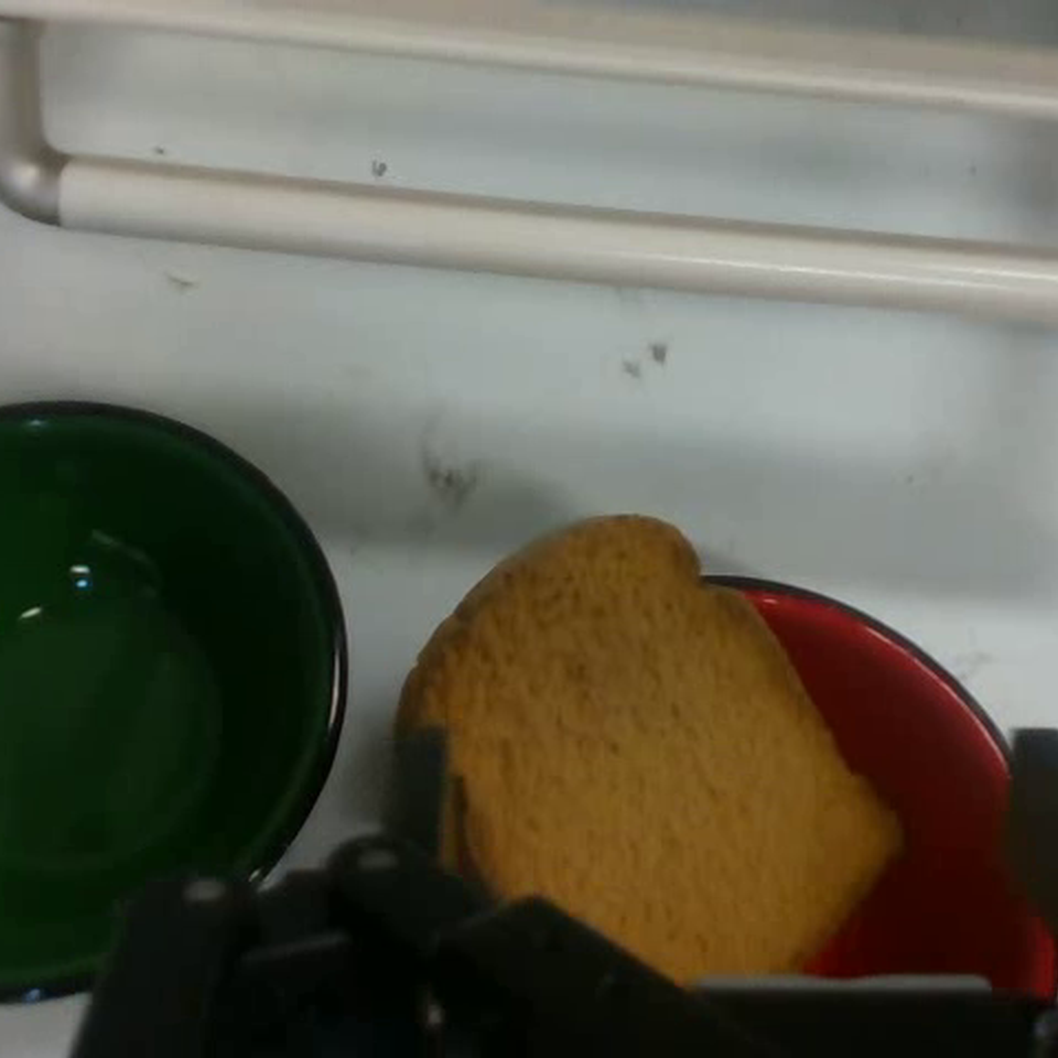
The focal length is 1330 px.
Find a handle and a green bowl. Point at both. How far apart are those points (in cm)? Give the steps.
Handle: at (153, 199), depth ~ 32.1 cm
Green bowl: at (69, 638), depth ~ 39.6 cm
Difference across the image ~ 12.0 cm
Depth difference = 39.6 - 32.1 = 7.5 cm
Distance = sqrt(difference across the image**2 + depth difference**2) = sqrt(12.0**2 + 7.5**2) = 14.2 cm
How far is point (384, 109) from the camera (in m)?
0.49
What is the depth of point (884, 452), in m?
0.45
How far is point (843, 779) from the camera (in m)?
0.36
